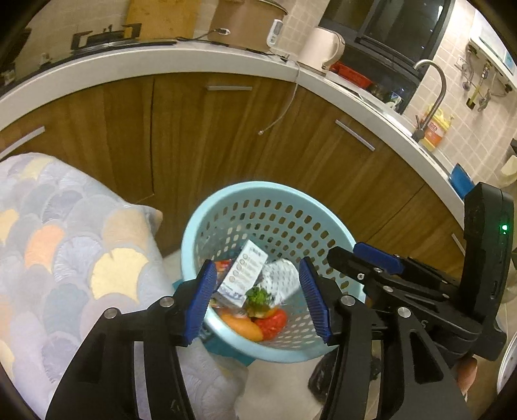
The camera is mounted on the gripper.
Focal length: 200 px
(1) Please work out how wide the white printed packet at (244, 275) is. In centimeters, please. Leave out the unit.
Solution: 5
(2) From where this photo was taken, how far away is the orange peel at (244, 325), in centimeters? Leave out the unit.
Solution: 33
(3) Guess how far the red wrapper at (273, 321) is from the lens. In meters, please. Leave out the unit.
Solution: 0.35
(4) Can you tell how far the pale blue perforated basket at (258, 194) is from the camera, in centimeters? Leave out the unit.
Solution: 33
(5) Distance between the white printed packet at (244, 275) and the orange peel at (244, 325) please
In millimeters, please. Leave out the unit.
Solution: 97
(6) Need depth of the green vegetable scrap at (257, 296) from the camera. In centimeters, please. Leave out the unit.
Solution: 33
